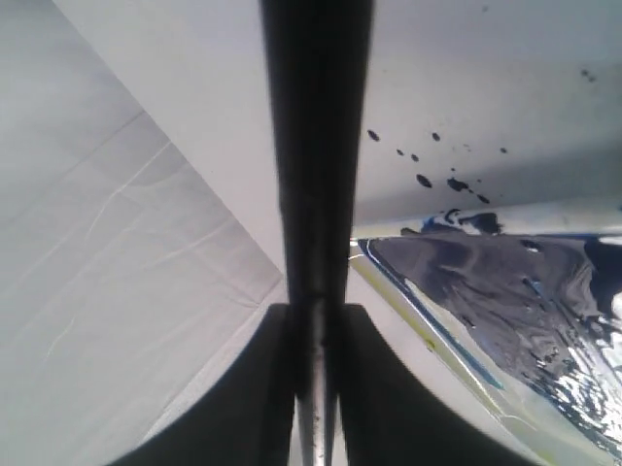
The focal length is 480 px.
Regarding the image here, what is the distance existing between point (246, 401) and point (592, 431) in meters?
0.205

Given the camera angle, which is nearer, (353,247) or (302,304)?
(302,304)

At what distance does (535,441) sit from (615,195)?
24.7 centimetres

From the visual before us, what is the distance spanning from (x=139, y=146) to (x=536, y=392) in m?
0.491

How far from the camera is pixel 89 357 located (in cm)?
63.1

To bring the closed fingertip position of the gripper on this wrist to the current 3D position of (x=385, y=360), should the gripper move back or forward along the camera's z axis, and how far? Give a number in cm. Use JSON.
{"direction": "back", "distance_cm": 3.1}

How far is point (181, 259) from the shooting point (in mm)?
669

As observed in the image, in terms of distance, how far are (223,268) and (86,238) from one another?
209mm

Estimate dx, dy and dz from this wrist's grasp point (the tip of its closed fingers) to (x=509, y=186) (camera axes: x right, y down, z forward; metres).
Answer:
(0.051, -0.038, 0.008)

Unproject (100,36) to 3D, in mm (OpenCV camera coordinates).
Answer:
(-171, -143, 394)

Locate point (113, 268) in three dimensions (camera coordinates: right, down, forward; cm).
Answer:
(-24.8, 7.2, 60.7)

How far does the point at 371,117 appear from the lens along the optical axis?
154 millimetres

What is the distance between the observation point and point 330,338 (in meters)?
0.106

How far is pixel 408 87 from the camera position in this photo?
0.127 metres

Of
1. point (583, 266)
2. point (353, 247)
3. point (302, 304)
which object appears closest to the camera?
point (302, 304)

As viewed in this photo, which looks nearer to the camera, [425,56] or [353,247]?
[425,56]

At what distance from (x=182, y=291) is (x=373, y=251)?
0.494 metres

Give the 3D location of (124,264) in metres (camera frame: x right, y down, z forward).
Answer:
(-0.237, 0.068, 0.617)

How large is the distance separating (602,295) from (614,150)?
0.053 meters

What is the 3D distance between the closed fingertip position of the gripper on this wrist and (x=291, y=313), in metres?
0.016

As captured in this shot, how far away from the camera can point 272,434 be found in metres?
0.070

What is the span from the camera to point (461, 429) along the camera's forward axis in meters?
0.068

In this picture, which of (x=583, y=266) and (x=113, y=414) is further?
(x=113, y=414)

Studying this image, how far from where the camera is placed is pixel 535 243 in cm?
13.4

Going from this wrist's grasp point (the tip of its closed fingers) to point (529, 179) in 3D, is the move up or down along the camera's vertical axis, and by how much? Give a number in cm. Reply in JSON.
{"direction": "up", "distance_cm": 4.0}

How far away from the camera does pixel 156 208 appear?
61.7cm

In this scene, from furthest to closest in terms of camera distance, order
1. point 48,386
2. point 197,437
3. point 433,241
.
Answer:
point 48,386
point 433,241
point 197,437
